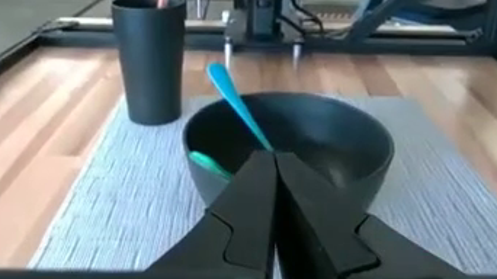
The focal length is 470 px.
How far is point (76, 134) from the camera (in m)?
0.503
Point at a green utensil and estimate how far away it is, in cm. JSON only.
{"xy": [207, 163], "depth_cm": 29.9}
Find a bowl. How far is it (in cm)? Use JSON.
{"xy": [316, 128], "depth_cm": 40.5}
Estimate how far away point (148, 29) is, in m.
0.469
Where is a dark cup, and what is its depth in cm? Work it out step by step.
Location: (148, 25)
Edge pixels: (119, 59), (182, 59)
Span in the image = 182 - 119 = 63 px
True span ~ 6.5 cm
Depth = focal length * true span / span in the image = 470 * 6.5 / 63 = 48.5 cm
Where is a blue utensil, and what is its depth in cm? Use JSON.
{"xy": [220, 76], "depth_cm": 40.2}
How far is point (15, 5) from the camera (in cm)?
394.4
